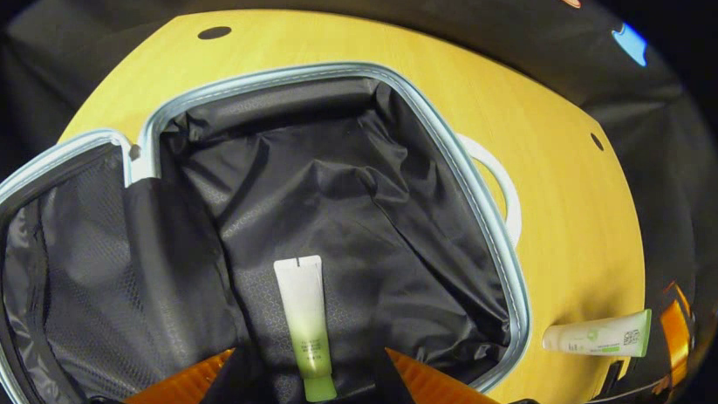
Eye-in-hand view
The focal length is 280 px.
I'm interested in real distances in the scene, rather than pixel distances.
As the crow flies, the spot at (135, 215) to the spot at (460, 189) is 22.5cm.
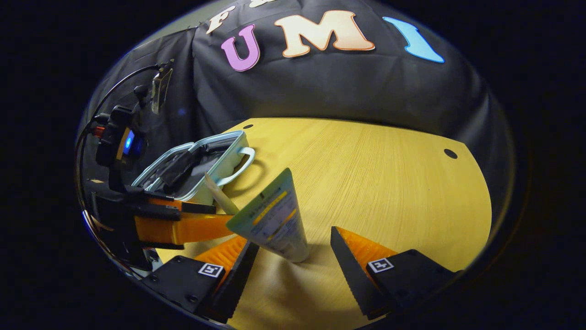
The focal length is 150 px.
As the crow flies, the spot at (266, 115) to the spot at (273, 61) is 33.8cm.
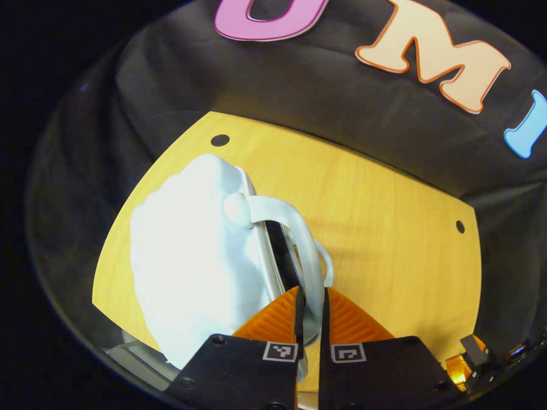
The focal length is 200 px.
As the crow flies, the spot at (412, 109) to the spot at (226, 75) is 49.4cm.
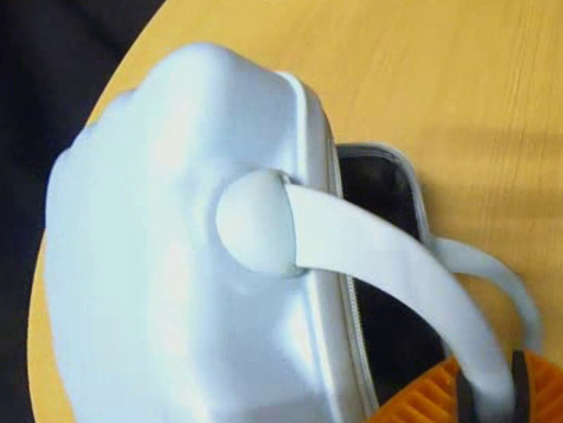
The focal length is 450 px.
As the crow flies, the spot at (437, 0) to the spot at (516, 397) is 32.0cm.
